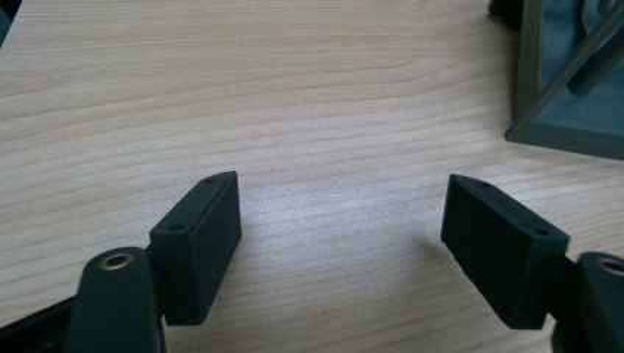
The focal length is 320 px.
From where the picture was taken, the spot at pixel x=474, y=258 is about 7.9 centimeters away.
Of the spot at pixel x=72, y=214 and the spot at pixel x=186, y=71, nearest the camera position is the spot at pixel x=72, y=214.
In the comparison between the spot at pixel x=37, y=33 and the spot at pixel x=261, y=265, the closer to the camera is the spot at pixel x=261, y=265.
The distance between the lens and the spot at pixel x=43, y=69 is 14.0 centimeters.
